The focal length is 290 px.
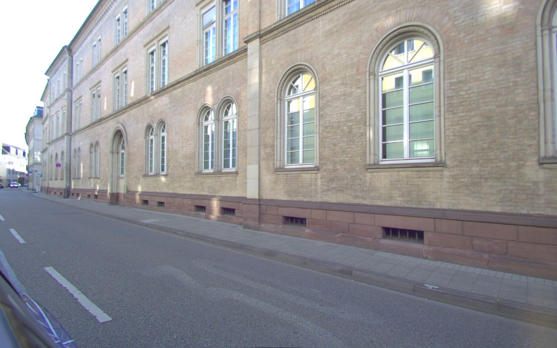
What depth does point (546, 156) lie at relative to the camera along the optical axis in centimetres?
447

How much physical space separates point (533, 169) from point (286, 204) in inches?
202

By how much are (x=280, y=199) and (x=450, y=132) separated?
4501mm

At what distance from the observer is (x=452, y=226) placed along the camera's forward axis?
524 cm

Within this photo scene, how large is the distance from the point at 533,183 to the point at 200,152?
34.0ft

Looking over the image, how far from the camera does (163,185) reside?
14014 millimetres

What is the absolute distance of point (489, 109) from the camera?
4.94 m

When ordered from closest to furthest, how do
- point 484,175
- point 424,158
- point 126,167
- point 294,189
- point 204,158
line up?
point 484,175, point 424,158, point 294,189, point 204,158, point 126,167

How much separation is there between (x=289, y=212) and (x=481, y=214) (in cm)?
432

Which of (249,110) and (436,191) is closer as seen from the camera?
(436,191)

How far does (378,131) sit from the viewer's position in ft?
21.0

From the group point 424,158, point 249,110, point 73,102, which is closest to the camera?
point 424,158

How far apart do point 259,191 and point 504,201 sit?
230 inches

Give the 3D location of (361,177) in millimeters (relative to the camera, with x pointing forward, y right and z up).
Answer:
(6587, 1983, -111)

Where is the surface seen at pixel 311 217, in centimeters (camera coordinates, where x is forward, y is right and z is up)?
(743, 95, -112)

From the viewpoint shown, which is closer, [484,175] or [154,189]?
[484,175]

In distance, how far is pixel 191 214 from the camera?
1190 cm

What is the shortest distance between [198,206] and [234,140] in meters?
3.21

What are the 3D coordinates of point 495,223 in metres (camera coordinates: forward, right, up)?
(4.85, 3.71, -0.82)

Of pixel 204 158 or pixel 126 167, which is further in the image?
pixel 126 167

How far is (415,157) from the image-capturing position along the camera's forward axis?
5.99 metres

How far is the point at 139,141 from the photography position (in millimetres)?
16246

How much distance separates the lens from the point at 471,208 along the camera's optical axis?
516 cm
